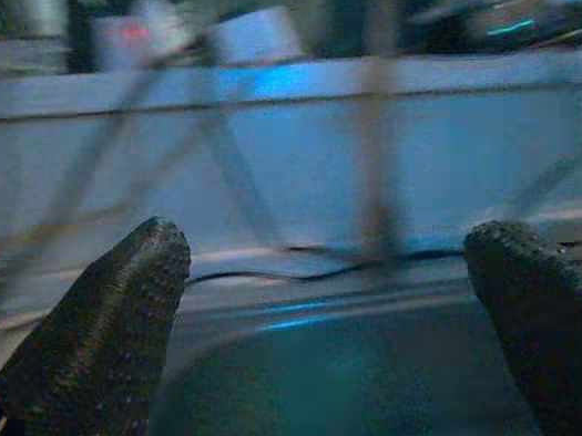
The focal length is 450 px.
Q1. Of the two, the spot at pixel column 268, row 314 and the spot at pixel column 135, row 270, which is closest to the camera?
A1. spot at pixel column 135, row 270

Q2. Estimate, in the real 3D scene, the distance from the spot at pixel column 268, row 314 to the spot at pixel column 118, row 324. In inches, please.
A2. 14.5

Q3. depth from camera for the spot at pixel column 105, row 302
In inches, please.
A3. 2.7

Q4. Compute the depth of the spot at pixel column 118, row 324 in camera coordinates. In inches, please.
A4. 2.7

Q5. From this vantage point, how far off is the spot at pixel column 493, row 58? In inches, please.
A5. 18.3

Q6. Estimate the distance from the camera to the spot at pixel column 102, row 360. In inches, please.
A6. 2.5

